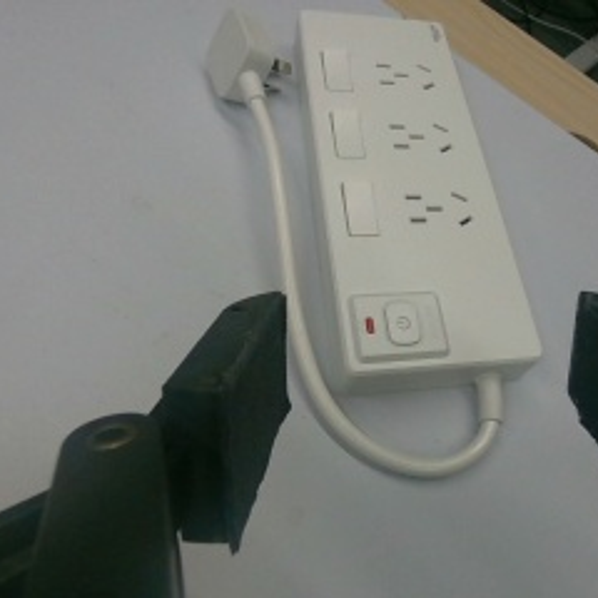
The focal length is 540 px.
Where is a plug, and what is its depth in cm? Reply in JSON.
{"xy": [240, 56], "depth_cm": 26.5}
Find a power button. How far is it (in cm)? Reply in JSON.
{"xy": [402, 312], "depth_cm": 22.0}
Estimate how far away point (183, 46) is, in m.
0.30
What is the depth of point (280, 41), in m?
0.32
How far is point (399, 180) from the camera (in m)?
0.26
